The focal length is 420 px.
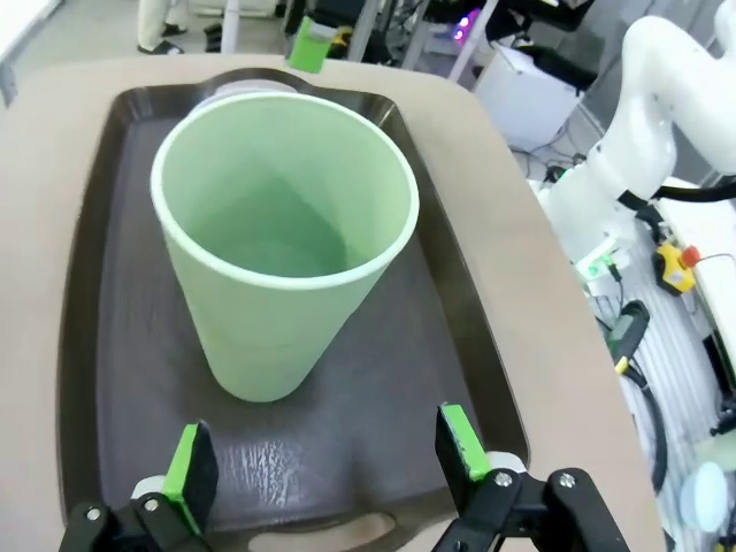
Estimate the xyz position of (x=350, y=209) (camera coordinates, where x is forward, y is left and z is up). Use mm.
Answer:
(183, 4, 34)

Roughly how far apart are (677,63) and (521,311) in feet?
1.241

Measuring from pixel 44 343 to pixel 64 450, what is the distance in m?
0.087

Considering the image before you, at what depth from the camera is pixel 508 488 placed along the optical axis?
9.6cm

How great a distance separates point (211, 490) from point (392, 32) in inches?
98.96

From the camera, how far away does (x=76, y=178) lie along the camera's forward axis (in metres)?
0.296

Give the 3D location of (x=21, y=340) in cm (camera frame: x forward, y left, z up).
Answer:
(21.7, 23.2, -3.8)

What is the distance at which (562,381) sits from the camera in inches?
12.68

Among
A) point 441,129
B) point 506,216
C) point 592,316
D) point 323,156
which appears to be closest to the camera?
point 323,156

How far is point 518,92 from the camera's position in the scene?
177.3cm

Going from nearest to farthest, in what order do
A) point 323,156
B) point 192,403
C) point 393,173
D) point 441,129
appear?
1. point 393,173
2. point 323,156
3. point 192,403
4. point 441,129

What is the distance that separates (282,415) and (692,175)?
3.005 m

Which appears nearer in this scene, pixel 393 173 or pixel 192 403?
pixel 393 173

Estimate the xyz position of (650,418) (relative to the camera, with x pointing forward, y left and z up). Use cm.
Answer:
(50.8, -44.8, -20.4)

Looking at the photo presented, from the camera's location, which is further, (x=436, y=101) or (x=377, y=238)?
(x=436, y=101)

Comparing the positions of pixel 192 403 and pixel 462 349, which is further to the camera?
pixel 462 349

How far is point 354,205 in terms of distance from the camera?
0.588 feet

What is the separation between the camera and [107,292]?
9.98 inches

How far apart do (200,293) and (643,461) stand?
1.294 ft

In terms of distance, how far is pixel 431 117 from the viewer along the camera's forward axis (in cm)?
47.1

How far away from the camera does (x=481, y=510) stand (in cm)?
8.8

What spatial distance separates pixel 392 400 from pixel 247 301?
0.591 ft

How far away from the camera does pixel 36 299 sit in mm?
235
